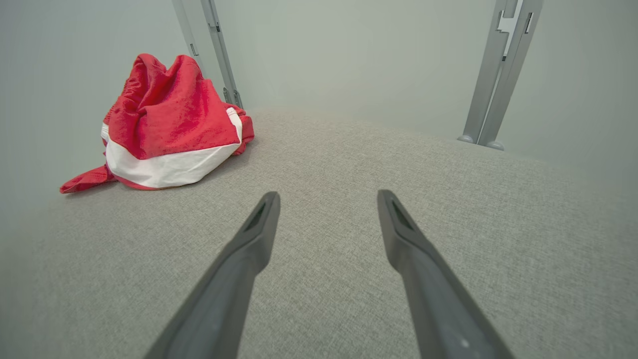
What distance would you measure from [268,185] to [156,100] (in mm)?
200

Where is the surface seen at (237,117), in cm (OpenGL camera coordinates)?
(-10.8, 7.9, -32.5)

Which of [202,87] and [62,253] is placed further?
[202,87]

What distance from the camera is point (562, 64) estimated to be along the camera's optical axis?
0.427 meters

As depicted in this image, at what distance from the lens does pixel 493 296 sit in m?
0.153

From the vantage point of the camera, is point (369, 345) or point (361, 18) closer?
point (369, 345)

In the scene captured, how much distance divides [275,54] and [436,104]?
57.7 cm

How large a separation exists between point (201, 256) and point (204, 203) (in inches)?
2.81

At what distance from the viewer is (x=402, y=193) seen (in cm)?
23.9

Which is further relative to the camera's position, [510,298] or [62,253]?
[62,253]

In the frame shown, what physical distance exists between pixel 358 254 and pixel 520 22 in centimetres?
55.0

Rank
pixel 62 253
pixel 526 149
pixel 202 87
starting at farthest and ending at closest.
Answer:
pixel 526 149 → pixel 202 87 → pixel 62 253

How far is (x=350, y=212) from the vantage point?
0.740 feet

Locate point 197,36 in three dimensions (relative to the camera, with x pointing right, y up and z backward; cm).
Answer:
(-47.5, 55.8, -95.3)

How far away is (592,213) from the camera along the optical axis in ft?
0.664

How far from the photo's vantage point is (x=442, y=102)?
1.967ft

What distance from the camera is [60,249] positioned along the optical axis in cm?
24.2

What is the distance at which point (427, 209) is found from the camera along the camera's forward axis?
0.720 feet

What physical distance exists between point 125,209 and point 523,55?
0.698 metres

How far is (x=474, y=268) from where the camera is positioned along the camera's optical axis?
170mm

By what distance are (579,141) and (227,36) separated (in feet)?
3.777

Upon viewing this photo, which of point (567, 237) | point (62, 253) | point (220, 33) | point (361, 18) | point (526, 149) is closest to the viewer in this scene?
point (567, 237)

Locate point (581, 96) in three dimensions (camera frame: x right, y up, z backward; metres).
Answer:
(0.486, 0.150, -0.431)
